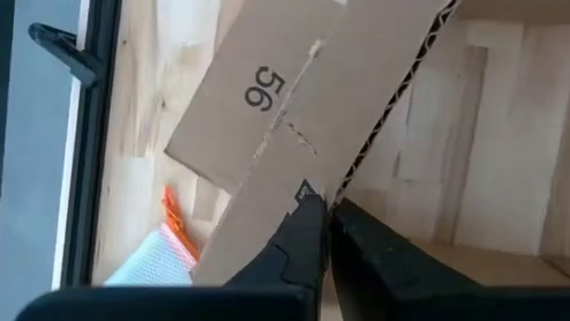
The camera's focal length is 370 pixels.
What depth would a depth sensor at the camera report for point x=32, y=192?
143 cm

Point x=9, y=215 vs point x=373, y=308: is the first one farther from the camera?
yes

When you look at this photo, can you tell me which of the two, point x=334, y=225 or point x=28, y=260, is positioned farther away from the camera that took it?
point x=28, y=260

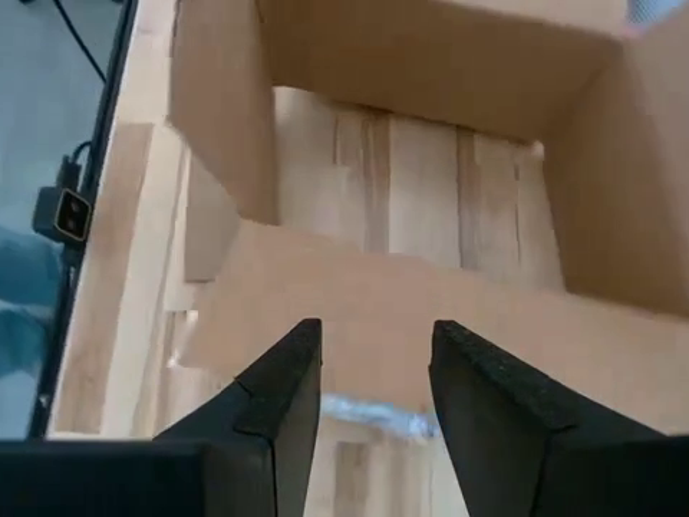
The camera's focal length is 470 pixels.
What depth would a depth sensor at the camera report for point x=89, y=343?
45 cm

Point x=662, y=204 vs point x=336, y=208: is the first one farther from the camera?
no

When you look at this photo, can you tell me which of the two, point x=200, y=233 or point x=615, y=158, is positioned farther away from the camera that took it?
point x=200, y=233

